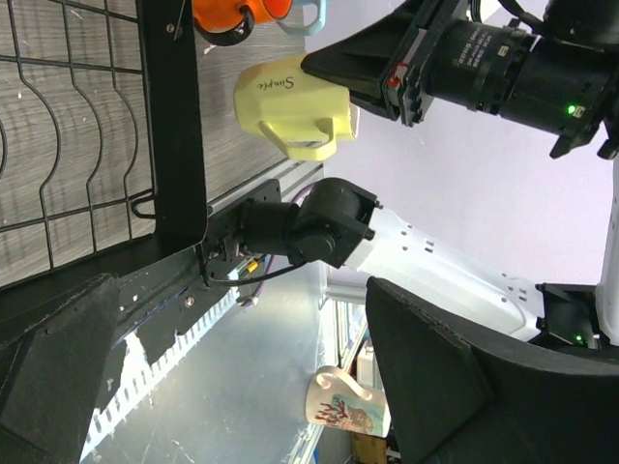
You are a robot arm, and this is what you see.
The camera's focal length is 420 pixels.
Which side should I shove the dish rack at (21, 184) from, right or left, so it slides out of the frame across the more distant side edge?
[A] left
[B] right
[A]

Ignoring the half of the frame that the part of the dish rack at (21, 184) is missing from, which half remains to look at, right or left?
[A] right
[B] left
[B]

